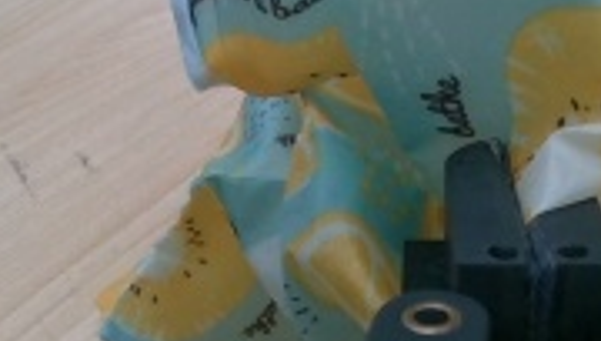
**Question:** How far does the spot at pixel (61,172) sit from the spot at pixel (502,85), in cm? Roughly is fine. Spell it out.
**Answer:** twenty-one centimetres

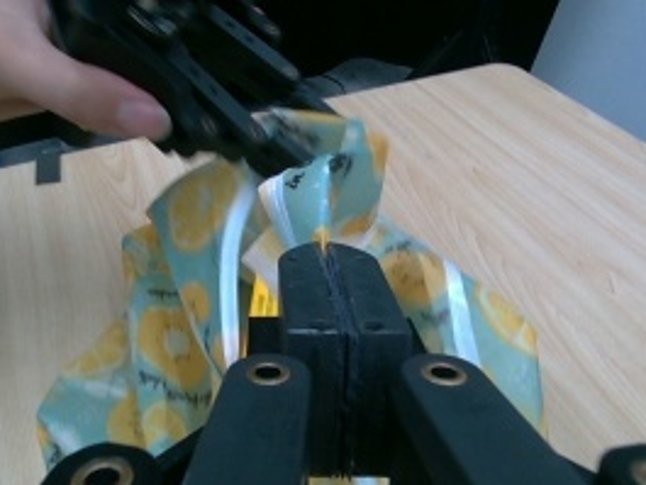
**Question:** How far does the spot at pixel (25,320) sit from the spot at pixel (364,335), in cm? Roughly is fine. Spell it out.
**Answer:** thirty-one centimetres

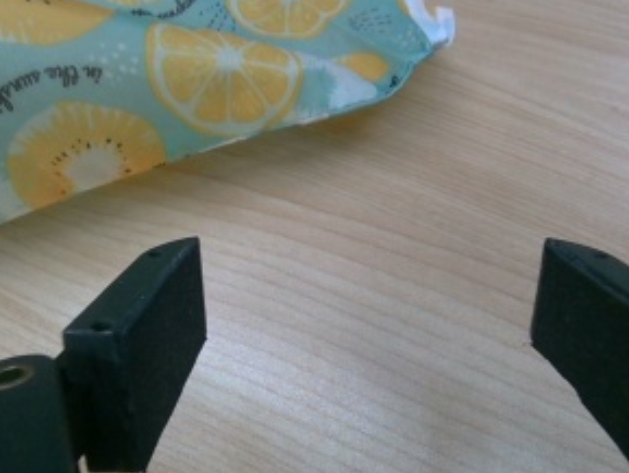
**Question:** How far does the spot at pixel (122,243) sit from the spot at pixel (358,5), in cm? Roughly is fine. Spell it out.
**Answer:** thirteen centimetres

